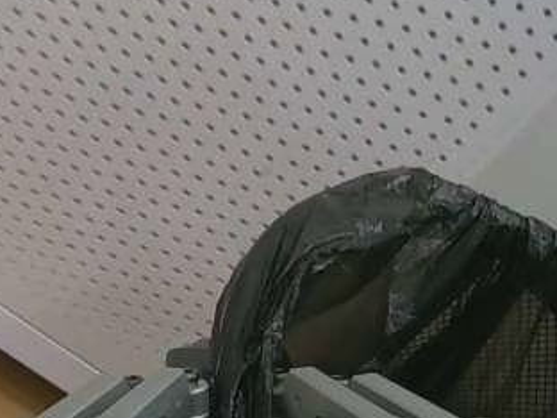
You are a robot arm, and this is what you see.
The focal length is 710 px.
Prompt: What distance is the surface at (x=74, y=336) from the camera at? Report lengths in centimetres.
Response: Close to 62.0 cm.

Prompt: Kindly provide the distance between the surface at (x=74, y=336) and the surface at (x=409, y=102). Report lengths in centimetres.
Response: The distance is about 35.1 cm.

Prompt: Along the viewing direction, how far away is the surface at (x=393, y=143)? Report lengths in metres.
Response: Around 0.538 m.

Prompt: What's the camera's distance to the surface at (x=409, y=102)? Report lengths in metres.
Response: Around 0.526 m.

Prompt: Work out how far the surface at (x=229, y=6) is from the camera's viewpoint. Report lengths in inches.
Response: Around 19.8 in.

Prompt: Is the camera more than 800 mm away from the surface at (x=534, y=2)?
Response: nope

